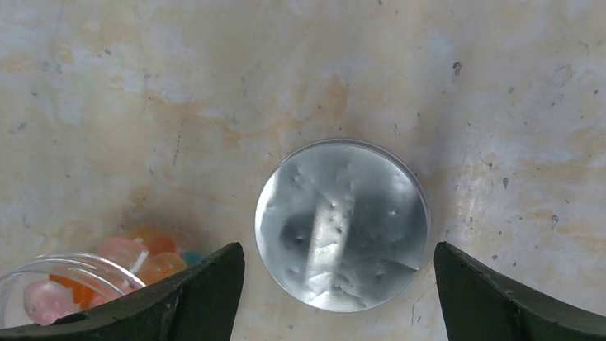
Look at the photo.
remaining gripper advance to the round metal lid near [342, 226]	1.6 centimeters.
